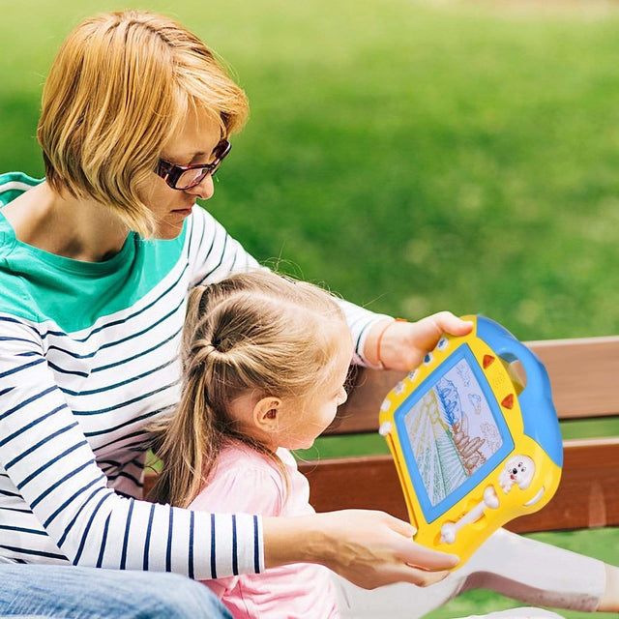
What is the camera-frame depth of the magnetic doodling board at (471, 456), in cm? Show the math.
Edges: (400, 484), (550, 380)
True span parallel to the image plane ≈ 19.2 cm
Apparent span = sqrt((550 - 400)^2 + (484 - 380)^2) = 183 px
Focal length ≈ 1540 px
Depth = focal length * true span / apparent span = 1540 * 19.2 / 183 = 161.6 cm
